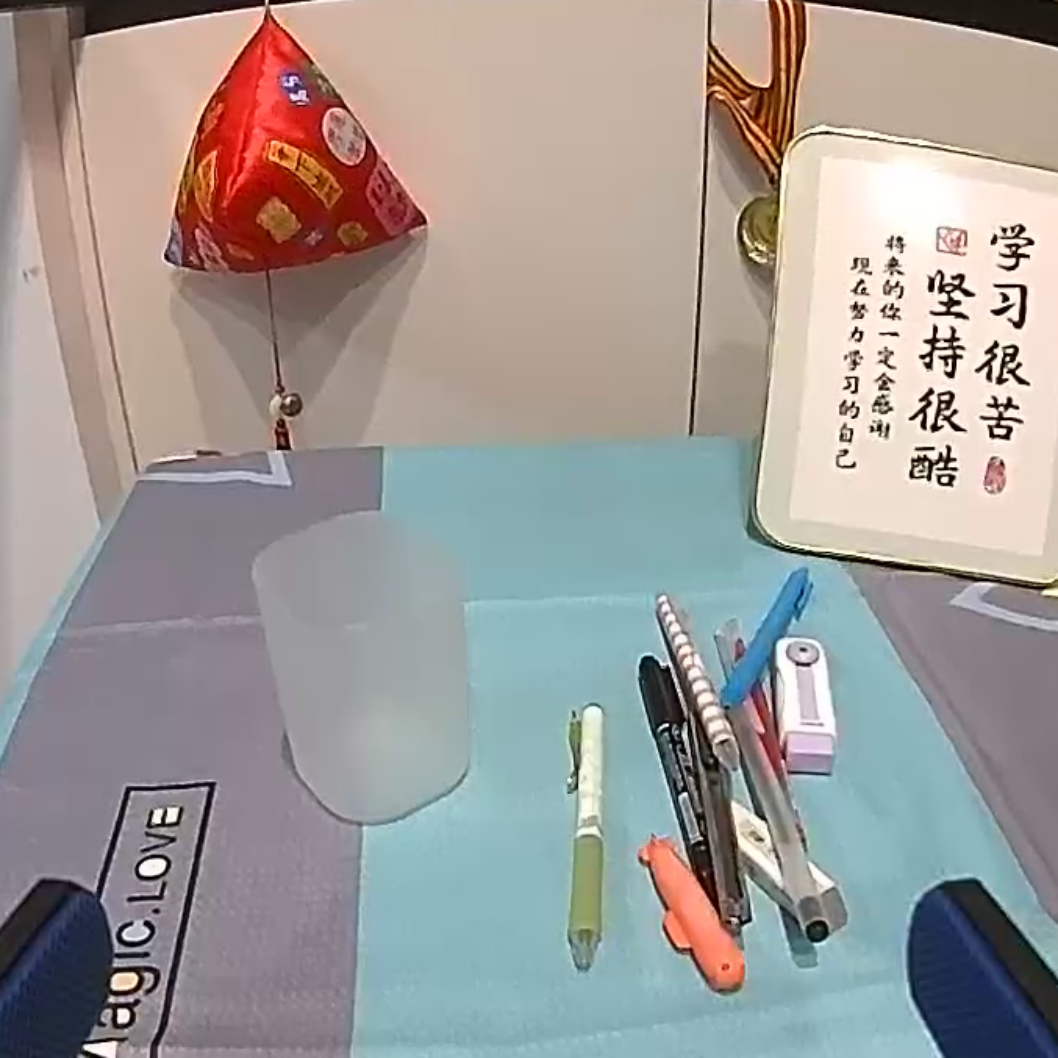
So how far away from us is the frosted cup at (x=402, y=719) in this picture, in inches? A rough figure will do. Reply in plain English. The distance from the camera to the frosted cup at (x=402, y=719) is 13in.
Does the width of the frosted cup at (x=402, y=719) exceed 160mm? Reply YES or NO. NO
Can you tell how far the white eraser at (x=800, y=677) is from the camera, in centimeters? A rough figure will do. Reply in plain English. From the lens, the white eraser at (x=800, y=677) is about 40cm away.
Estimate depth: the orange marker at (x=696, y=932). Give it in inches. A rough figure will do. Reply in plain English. From the viewpoint of this photo, the orange marker at (x=696, y=932) is 12in away.
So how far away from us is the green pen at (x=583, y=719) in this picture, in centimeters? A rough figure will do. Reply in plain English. Seen from the camera, the green pen at (x=583, y=719) lies at a depth of 40cm.
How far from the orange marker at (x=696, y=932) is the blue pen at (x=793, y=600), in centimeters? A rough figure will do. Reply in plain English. From the blue pen at (x=793, y=600) to the orange marker at (x=696, y=932) it is 21cm.
